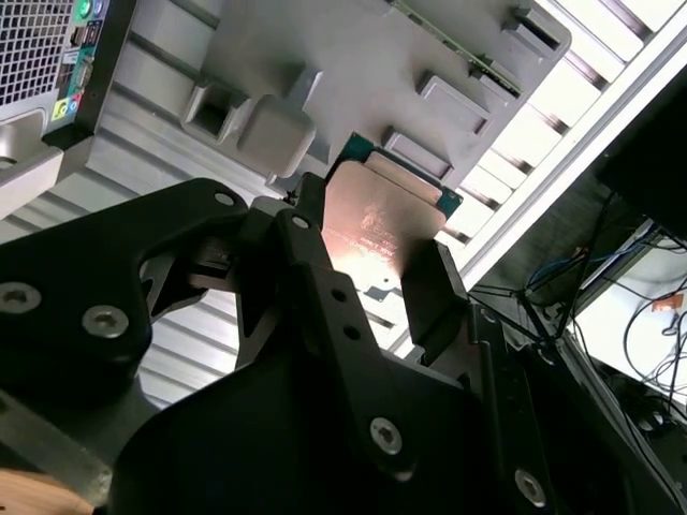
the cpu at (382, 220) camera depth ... 14.5 centimetres
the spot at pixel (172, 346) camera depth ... 45.7 centimetres
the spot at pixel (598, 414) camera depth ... 9.5 centimetres
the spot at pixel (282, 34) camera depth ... 29.6 centimetres
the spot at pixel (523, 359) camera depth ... 10.8 centimetres
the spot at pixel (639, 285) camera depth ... 127.1 centimetres
